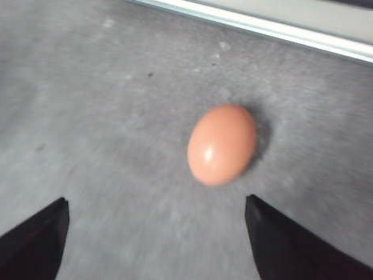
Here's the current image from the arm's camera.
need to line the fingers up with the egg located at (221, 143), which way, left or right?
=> The lateral correction needed for the egg located at (221, 143) is to the right.
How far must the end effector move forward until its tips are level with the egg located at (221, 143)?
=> Only counting the approach direction, the egg located at (221, 143) is forward of the fingertip plane by 0.114 metres.
